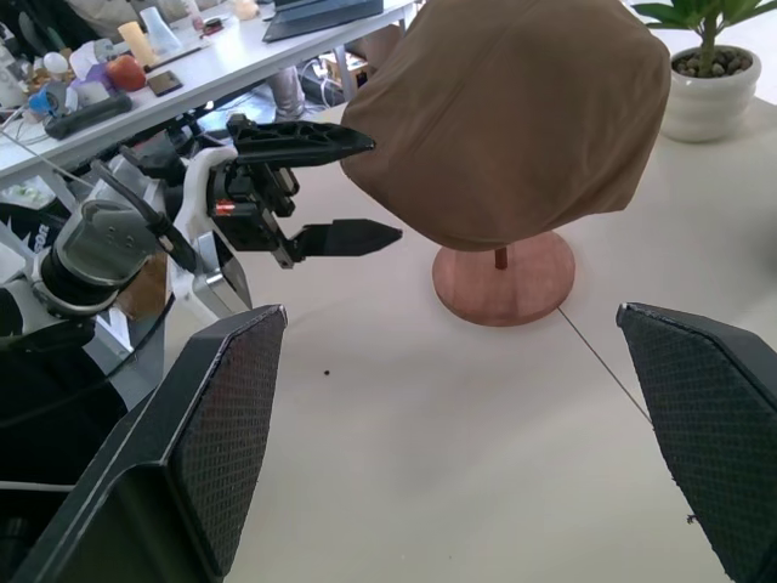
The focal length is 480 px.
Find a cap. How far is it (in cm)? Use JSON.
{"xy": [521, 109], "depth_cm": 29.3}
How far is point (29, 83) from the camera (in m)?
1.367
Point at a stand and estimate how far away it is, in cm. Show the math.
Position in the image: (504, 277)
Opposite edges: (435, 293), (575, 272)
Size in pixels = sqrt((575 - 435)^2 + (293 - 272)^2) = 142 px
True size ≈ 13.6 cm
Depth = focal length * true size / size in pixels = 480 * 13.6 / 142 = 46.0 cm
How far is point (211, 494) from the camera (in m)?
0.065
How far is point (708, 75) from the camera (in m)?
0.552
